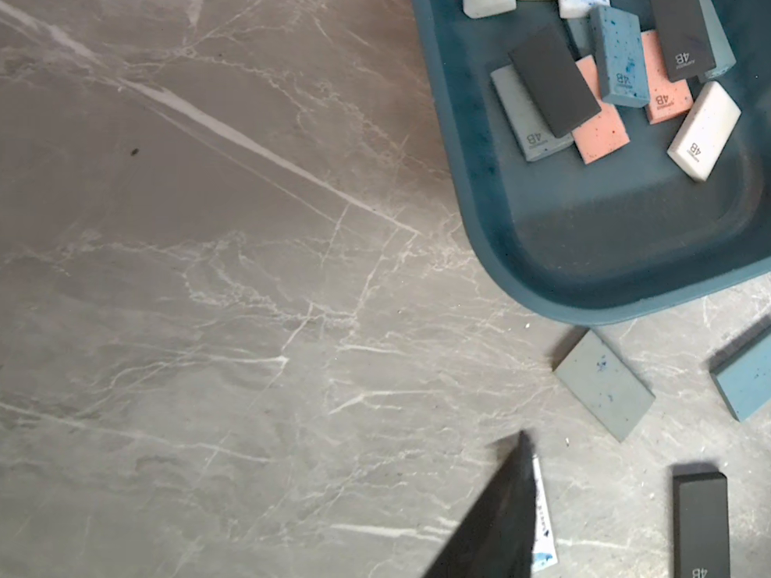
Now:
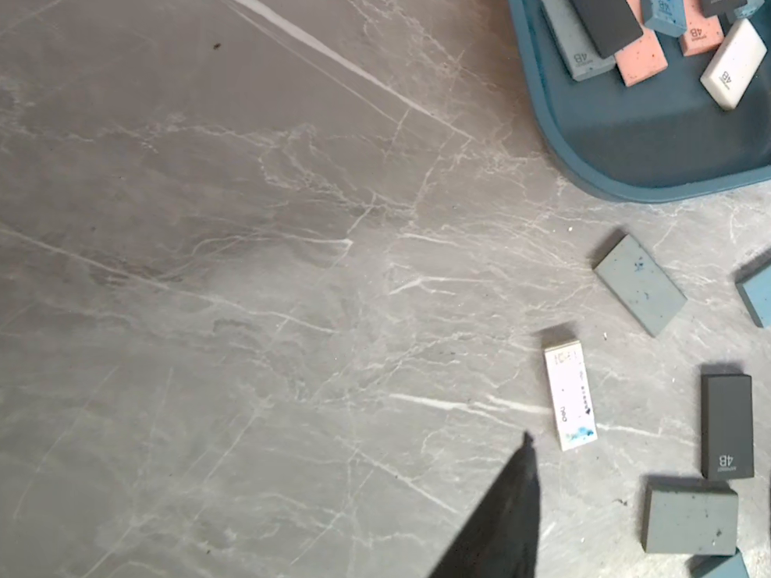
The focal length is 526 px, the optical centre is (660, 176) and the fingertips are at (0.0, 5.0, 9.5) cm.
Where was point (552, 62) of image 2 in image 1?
[504, 142]
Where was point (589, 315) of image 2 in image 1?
[549, 420]
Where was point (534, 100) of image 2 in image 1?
[464, 206]
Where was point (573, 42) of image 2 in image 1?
[526, 121]
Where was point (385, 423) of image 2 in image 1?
[327, 558]
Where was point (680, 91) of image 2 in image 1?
[647, 163]
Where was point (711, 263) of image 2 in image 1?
[682, 351]
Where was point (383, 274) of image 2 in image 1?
[322, 393]
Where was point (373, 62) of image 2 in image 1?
[308, 157]
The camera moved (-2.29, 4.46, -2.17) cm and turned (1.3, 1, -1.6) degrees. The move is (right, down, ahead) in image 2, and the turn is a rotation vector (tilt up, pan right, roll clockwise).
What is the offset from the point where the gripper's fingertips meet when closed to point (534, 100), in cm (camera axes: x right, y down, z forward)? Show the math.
Same point in image 1: (464, 206)
Lens distortion: small
Without the rotation = (464, 206) rotated by (-1.3, -1, 1.6) degrees = (452, 213)
Shift in y = 213 - 100 = 113 px
Pixels from centre = 213 - 176 = 37 px
Depth = (focal length * move down - pixels from centre * move ahead) / shift = (526 * 4.46 - 37 * (-2.17)) / 113 = (2345.96 - (-80.29)) / 113 = 2426.25 / 113 = 21.5 cm
Right of the camera ≈ -5.1 cm
Down from the camera ≈ -2.9 cm
Offset = (right, down, depth) - fingertips = (-5.1, -2.9, 21.5) - (0.0, 5.0, 9.5) = (-5.1, -7.9, 12.0) cm
Would the fingertips close on that exact spot? no
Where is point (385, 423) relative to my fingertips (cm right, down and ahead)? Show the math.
Same point in image 1: (327, 558)
Lens distortion: small
Without the rotation = (327, 558) rotated by (-1.3, -1, 1.6) degrees = (297, 571)
Shift in y = 571 - 423 = 148 px
Pixels from centre = 571 - 176 = 395 px
Depth = (focal length * move down - pixels from centre * move ahead) / shift = (526 * 4.46 - 395 * (-2.17)) / 148 = (2345.96 - (-857.15)) / 148 = 3203.11 / 148 = 21.6 cm
Right of the camera ≈ -11.2 cm
Down from the camera ≈ 9.6 cm
Offset = (right, down, depth) - fingertips = (-11.2, 9.6, 21.6) - (0.0, 5.0, 9.5) = (-11.2, 4.6, 12.1) cm
Would the fingertips close on that exact spot? no
